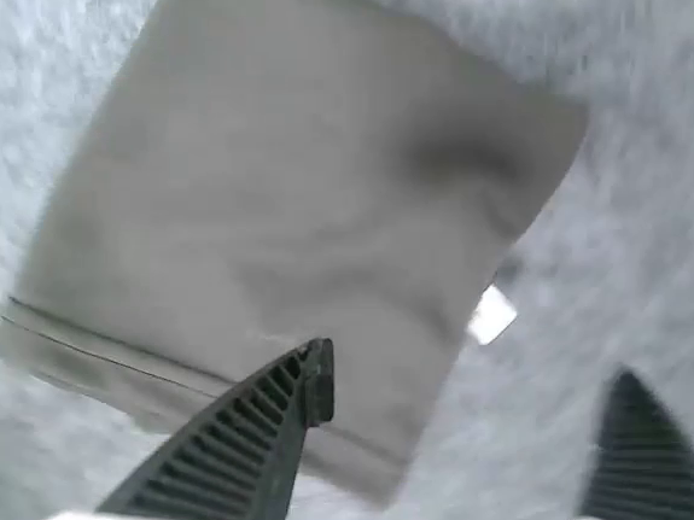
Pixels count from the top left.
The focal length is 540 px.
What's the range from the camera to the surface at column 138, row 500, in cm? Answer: 8 centimeters
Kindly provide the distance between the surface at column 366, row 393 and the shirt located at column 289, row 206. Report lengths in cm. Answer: 8 centimeters
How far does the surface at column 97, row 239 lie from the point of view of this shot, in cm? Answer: 23 centimeters
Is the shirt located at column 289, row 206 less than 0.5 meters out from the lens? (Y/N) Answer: Y
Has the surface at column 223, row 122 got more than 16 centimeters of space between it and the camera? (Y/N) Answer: Y
